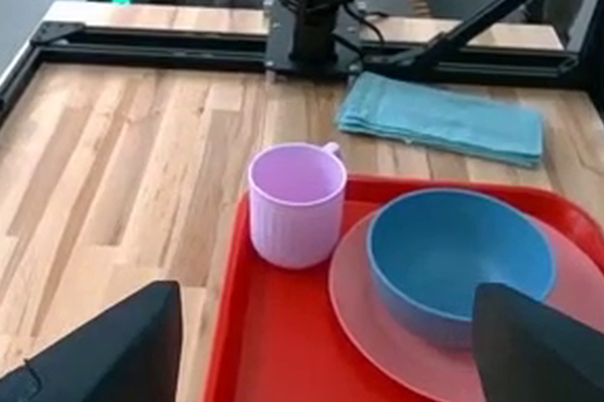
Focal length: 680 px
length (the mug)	117 mm
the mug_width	82 mm
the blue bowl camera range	634 mm
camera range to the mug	644 mm
